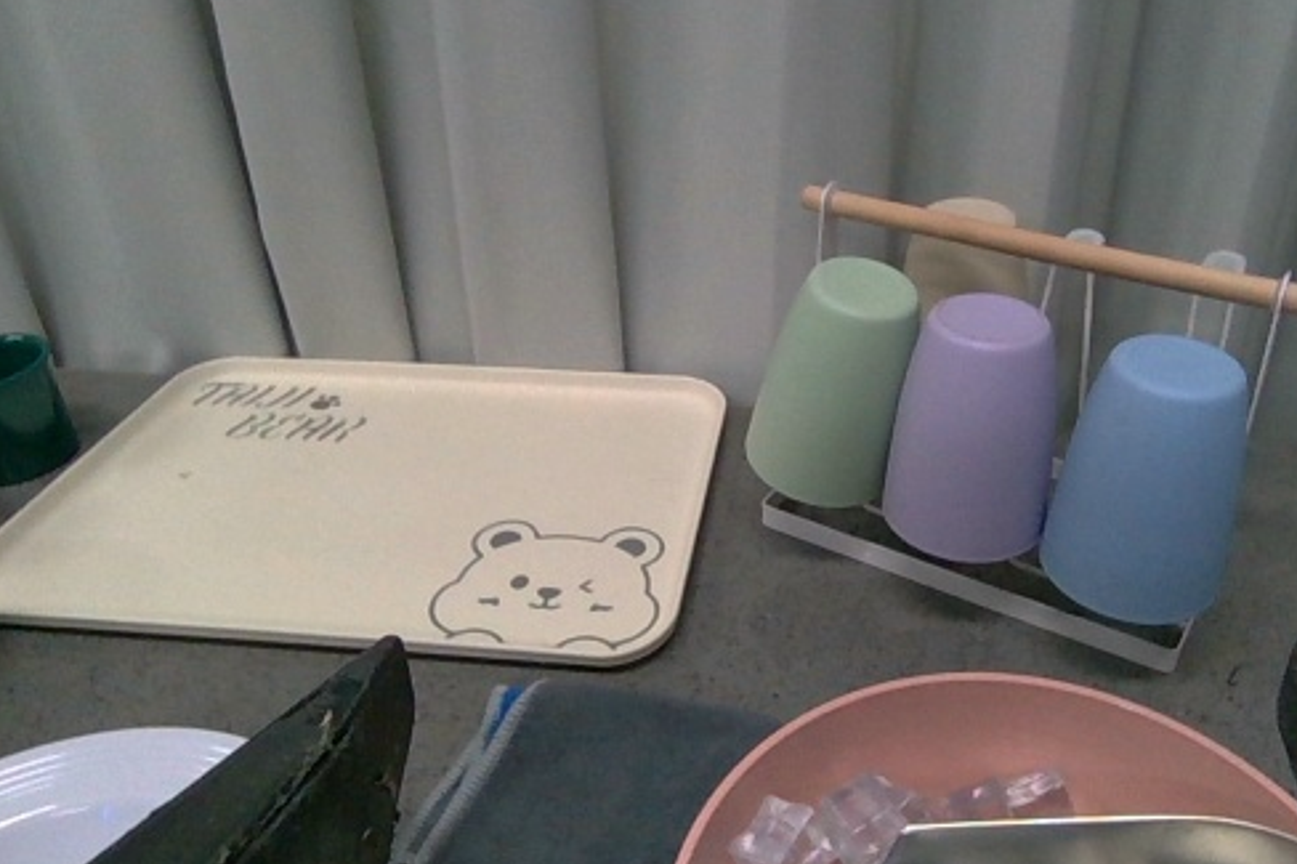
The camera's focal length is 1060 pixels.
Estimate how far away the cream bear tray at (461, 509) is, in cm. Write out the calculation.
Real size ≈ 38.9 cm
Edges: (53, 482), (697, 525)
Size in the image = √((697 - 53)² + (525 - 482)²) = 645 px
Distance = focal length × real size / size in the image = 1060 × 38.9 / 645 = 63.9 cm
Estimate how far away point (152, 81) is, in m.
0.635
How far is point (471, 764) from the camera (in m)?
0.435
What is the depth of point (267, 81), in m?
0.615
